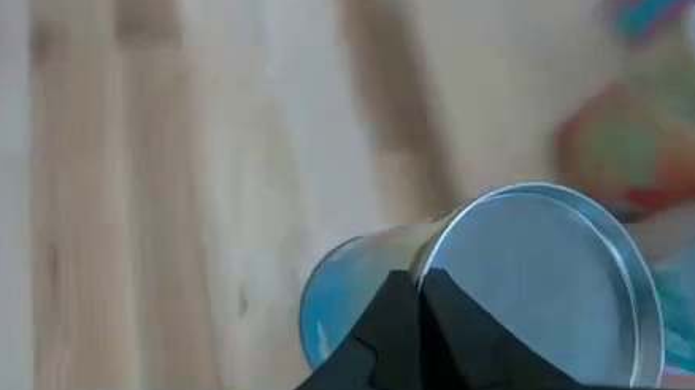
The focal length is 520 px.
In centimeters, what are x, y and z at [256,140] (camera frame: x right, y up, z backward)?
(-4.9, 3.0, -28.1)

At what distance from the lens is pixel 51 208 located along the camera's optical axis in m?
0.247

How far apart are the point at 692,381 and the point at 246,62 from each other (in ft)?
0.911

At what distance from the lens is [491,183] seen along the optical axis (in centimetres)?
24.6

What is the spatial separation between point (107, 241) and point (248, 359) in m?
0.088

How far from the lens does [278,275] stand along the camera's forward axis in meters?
0.255

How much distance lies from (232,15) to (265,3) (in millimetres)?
22

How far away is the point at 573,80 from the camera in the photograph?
0.279 meters

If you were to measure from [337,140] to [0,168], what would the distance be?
16.8cm

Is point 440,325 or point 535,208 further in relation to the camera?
point 535,208

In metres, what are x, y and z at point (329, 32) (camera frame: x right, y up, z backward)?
(-0.011, 0.099, -0.316)

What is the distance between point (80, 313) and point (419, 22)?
0.724 ft

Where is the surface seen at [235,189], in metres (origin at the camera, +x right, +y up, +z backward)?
(-0.058, 0.003, -0.268)

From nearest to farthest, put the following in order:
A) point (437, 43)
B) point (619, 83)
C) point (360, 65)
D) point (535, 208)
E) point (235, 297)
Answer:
point (535, 208), point (619, 83), point (235, 297), point (437, 43), point (360, 65)

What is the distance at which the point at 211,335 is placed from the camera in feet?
0.784

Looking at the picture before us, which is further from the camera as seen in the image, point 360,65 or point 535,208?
point 360,65

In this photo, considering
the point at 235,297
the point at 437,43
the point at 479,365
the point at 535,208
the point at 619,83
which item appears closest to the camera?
the point at 479,365

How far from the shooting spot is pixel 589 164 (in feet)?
0.807

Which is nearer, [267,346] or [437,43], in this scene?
[267,346]

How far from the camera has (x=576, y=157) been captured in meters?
0.252

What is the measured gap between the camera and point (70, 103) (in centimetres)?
26.9

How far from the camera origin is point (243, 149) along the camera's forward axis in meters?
0.277

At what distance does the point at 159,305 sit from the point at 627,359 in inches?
7.68
